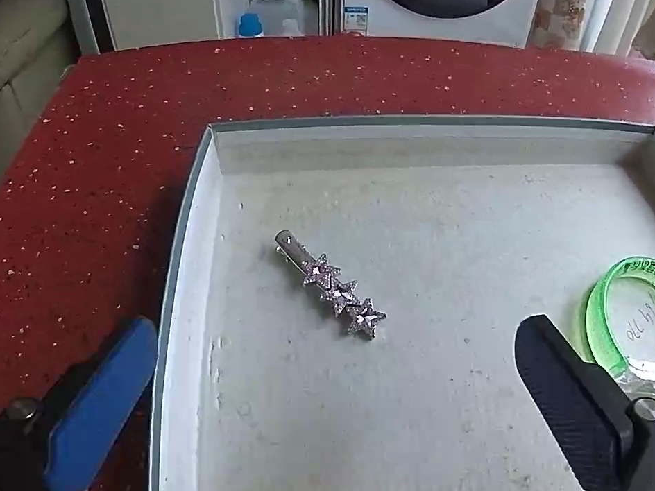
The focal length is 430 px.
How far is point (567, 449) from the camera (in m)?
0.071
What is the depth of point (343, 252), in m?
0.201
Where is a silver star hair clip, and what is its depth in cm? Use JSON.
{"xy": [363, 319], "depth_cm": 17.1}
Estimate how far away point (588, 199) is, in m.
0.226
